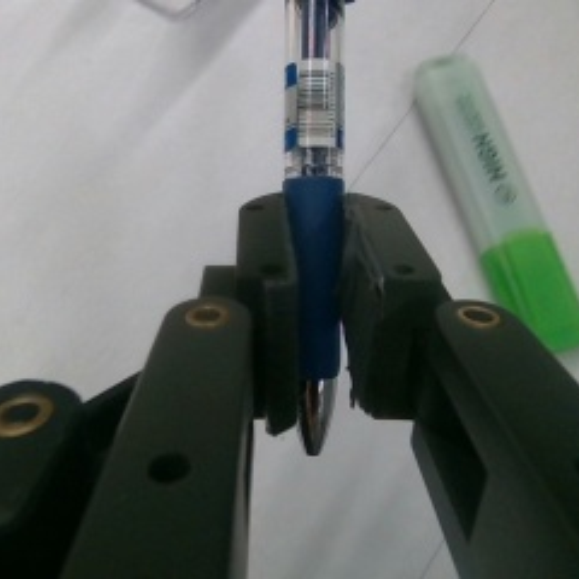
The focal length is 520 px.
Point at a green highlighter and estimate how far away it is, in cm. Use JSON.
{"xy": [519, 259], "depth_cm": 17.2}
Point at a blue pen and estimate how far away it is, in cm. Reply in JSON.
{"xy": [307, 83], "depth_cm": 9.0}
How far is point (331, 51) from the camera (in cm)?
9.1
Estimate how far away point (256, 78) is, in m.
0.220
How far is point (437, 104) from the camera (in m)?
0.195
